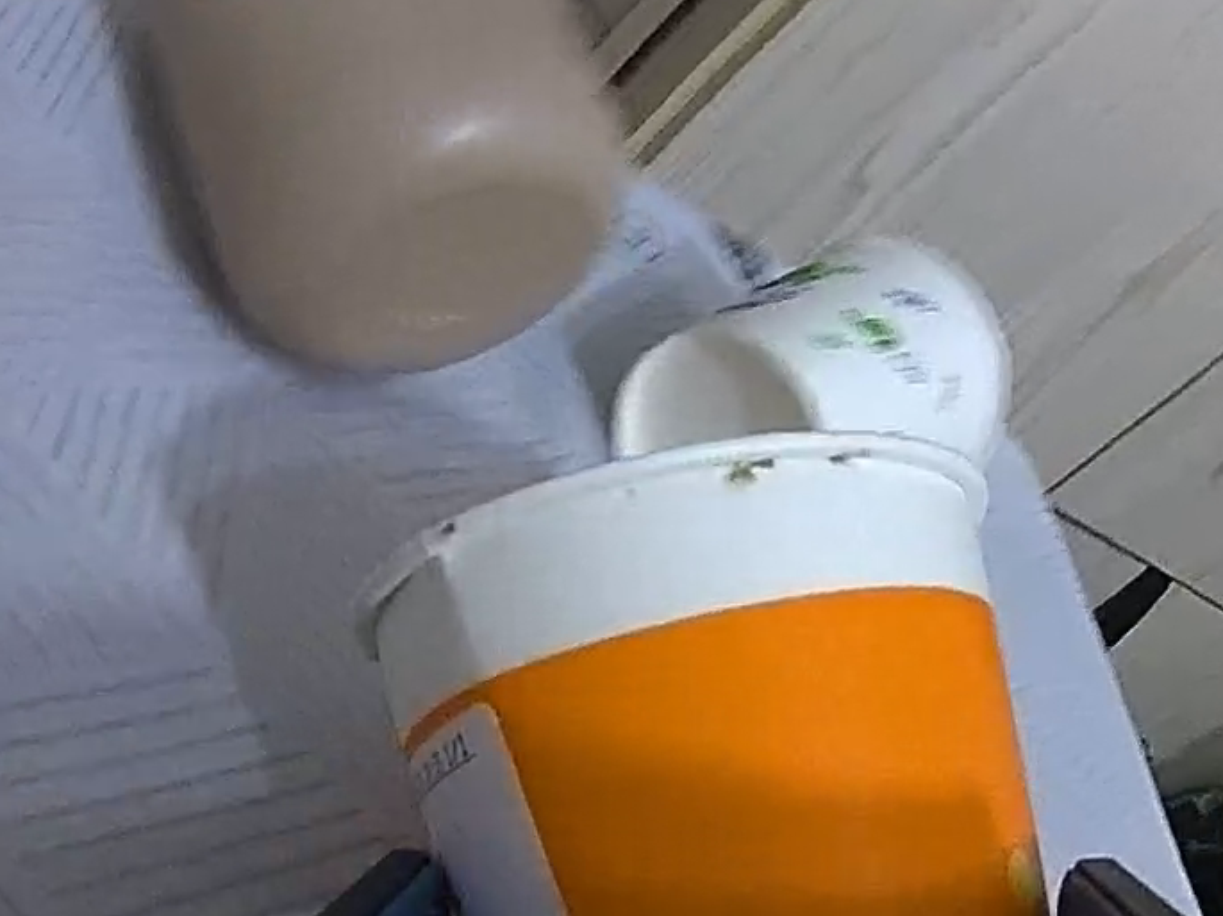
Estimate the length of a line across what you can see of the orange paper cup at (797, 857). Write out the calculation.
Real size ≈ 6.1 cm
Edges: (460, 912), (1031, 820)
Size in pixels = sqrt((1031 - 460)^2 + (912 - 820)^2) = 578 px
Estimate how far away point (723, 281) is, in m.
0.38
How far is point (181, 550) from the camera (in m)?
0.19
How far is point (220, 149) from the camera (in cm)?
20.6
